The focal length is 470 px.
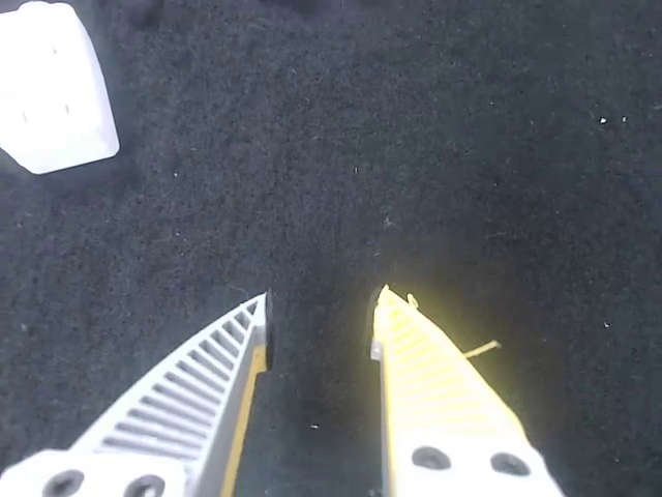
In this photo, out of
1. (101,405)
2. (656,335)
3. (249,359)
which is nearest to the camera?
(249,359)

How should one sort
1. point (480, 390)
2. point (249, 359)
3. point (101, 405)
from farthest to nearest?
point (101, 405), point (249, 359), point (480, 390)

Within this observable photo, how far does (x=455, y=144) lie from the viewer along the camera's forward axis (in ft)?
0.57

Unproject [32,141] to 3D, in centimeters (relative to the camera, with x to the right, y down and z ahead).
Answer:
(-8.5, -3.0, 13.9)

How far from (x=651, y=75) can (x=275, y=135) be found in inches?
6.02

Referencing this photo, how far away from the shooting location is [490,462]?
7.3 cm

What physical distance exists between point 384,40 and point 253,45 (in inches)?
1.95

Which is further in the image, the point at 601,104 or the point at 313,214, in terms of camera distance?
the point at 601,104

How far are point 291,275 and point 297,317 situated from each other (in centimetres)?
1.4

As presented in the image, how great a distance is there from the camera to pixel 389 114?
0.17 m

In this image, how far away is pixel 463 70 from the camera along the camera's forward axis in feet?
0.59

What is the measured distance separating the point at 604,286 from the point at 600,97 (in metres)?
0.07

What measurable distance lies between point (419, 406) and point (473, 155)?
0.11 m

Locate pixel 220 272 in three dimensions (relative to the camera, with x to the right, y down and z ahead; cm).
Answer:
(-3.2, 1.0, 15.5)

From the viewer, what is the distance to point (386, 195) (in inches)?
6.55

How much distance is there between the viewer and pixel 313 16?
18.0 cm

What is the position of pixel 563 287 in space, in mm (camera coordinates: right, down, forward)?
(85, 16, 165)

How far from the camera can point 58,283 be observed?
0.15 metres

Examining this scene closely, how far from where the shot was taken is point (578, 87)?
7.23 inches

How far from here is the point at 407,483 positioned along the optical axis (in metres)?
0.07

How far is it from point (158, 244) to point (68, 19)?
0.249ft

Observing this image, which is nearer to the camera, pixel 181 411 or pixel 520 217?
pixel 181 411

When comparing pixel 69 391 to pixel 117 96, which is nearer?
pixel 69 391
